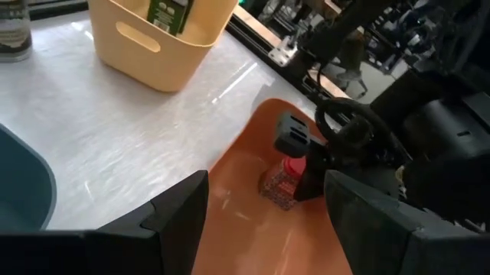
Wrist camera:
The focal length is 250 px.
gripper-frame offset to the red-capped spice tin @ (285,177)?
Right by 4.3 cm / down by 11.2 cm / forward by 21.2 cm
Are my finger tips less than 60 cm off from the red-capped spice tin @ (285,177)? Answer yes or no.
Yes
